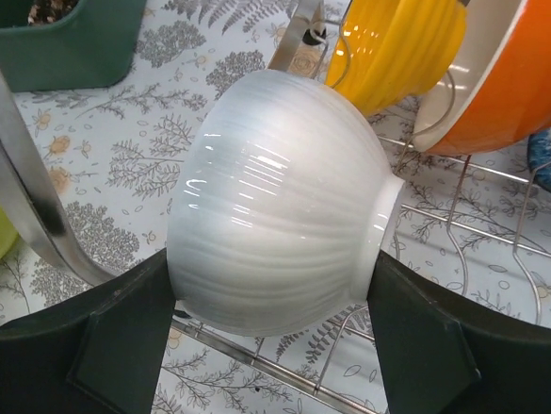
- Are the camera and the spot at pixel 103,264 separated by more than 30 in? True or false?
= false
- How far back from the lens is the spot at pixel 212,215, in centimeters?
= 11.6
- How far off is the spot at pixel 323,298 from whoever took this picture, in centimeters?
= 13.4
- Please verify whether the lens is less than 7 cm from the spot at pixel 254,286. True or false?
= false
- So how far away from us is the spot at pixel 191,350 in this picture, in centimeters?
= 26.3
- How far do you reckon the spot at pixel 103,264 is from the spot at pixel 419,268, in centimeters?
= 24.3
